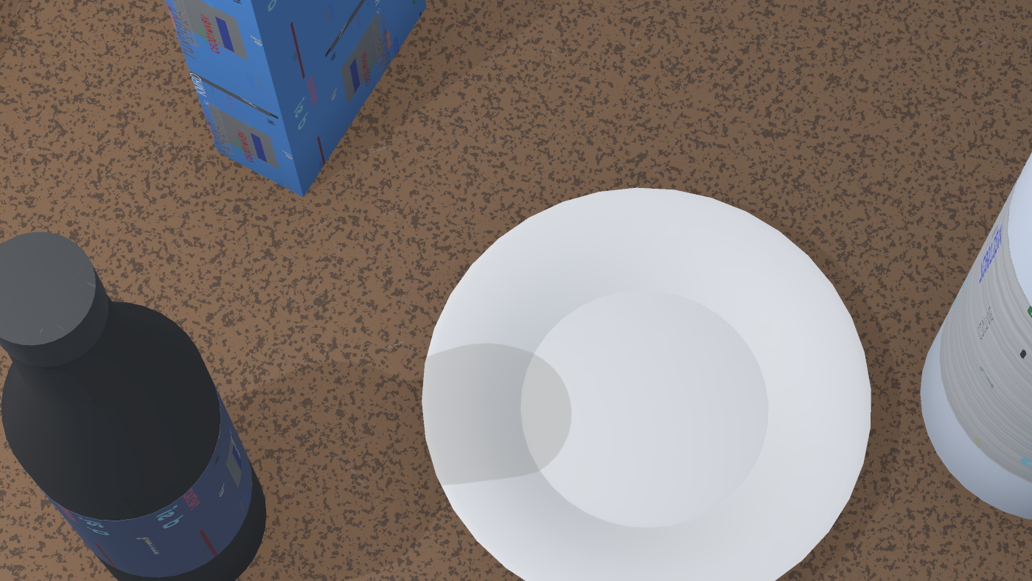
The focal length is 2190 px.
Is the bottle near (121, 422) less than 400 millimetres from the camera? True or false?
False
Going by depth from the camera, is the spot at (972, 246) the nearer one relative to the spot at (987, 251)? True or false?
False
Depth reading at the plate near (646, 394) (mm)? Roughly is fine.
Approximately 770 millimetres
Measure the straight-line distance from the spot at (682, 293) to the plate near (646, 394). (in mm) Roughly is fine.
Approximately 40 millimetres
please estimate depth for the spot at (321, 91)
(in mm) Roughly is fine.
Approximately 759 millimetres
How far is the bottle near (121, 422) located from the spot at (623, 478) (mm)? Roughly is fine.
Approximately 219 millimetres
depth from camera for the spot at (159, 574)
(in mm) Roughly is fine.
Approximately 709 millimetres
